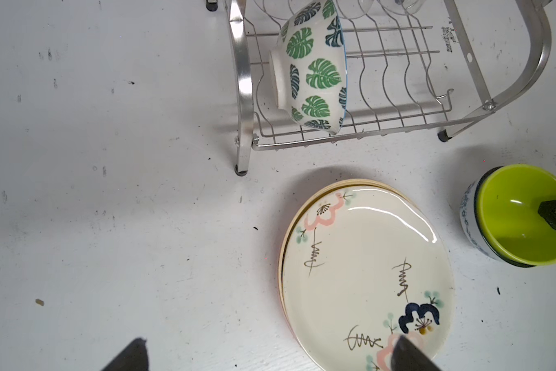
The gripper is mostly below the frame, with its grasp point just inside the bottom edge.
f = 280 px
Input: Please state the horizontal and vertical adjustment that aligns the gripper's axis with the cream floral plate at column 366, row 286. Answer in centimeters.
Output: 11.6 cm right / 14.4 cm down.
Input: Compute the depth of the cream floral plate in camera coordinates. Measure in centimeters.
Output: About 31.6 cm.
